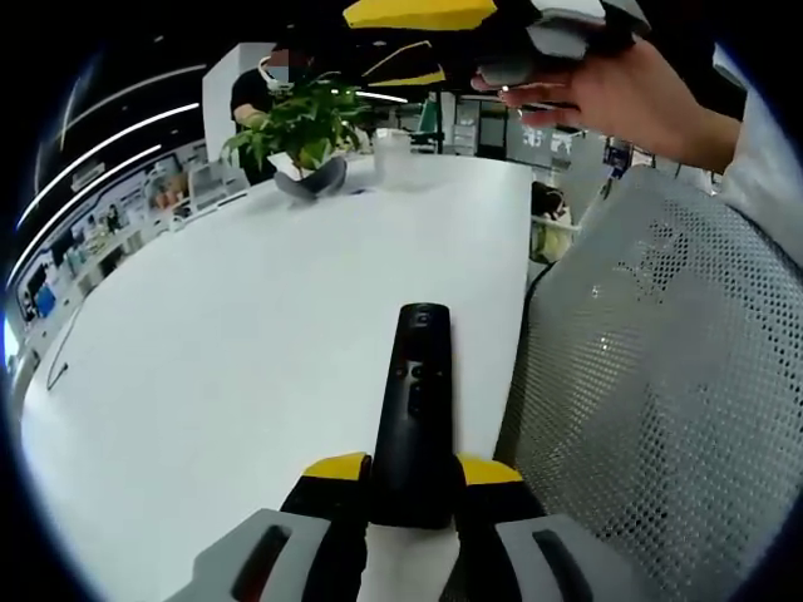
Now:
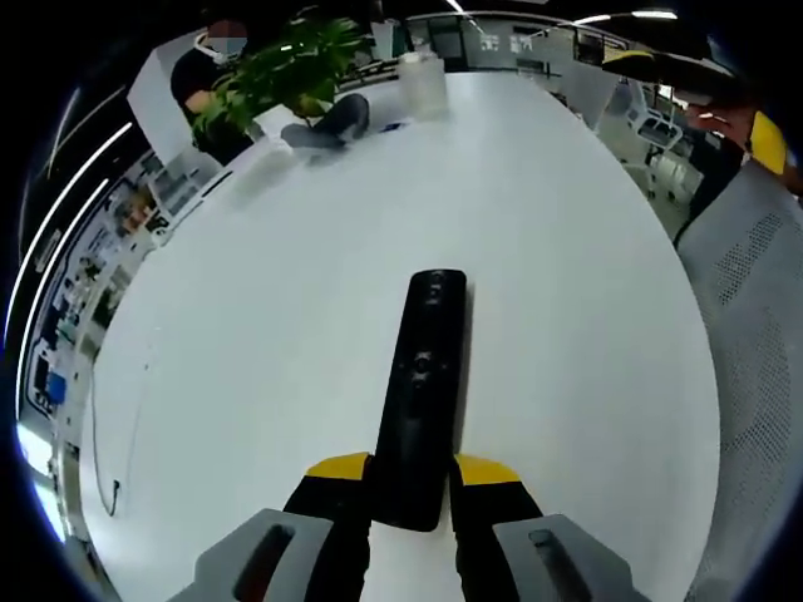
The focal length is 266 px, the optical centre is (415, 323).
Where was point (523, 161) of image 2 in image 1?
[420, 227]
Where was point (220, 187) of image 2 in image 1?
[233, 203]
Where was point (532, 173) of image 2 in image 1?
[415, 235]
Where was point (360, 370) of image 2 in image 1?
[214, 324]
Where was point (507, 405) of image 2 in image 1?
[257, 360]
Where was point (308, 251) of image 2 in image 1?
[240, 262]
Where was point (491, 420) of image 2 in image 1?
[244, 365]
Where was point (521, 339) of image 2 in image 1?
[294, 329]
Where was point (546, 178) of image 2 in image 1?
[423, 239]
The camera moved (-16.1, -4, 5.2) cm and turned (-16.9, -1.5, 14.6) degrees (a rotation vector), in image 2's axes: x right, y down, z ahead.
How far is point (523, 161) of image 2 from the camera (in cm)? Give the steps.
In image 1: (420, 227)
Lens distortion: too large to triangulate
Estimated depth ≈ 25.4 cm
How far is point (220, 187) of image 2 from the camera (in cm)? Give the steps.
In image 1: (233, 203)
Lens distortion: too large to triangulate
Estimated depth ≈ 50.6 cm
